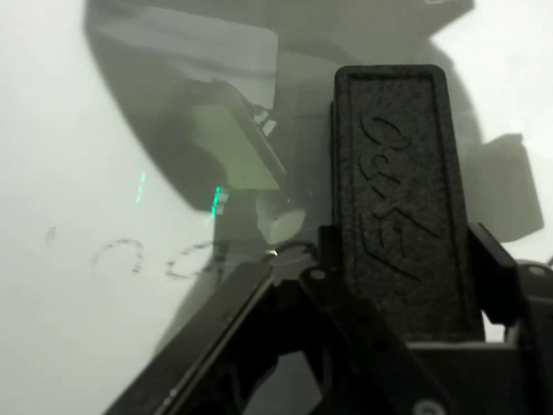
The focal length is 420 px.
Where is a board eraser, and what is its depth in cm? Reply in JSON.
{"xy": [398, 173], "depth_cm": 16.0}
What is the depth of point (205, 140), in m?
0.198
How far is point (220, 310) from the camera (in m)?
0.105
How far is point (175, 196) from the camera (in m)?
0.189
